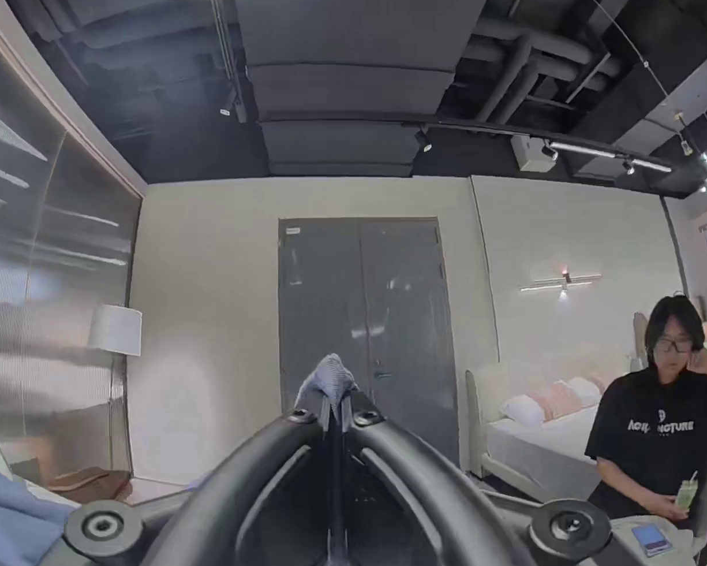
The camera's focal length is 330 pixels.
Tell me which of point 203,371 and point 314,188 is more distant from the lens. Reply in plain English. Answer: My answer is point 314,188.
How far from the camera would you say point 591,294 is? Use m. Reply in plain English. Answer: Approximately 2.95 m.
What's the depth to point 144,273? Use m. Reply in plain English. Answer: Roughly 2.58 m from the viewpoint.
